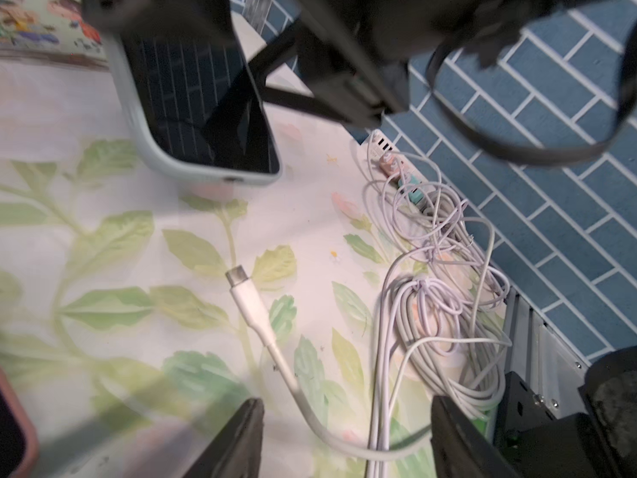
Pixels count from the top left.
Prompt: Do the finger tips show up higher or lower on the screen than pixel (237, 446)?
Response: higher

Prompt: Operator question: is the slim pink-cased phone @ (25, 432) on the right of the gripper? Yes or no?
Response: no

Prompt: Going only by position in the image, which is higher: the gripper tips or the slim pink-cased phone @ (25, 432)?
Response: the gripper tips

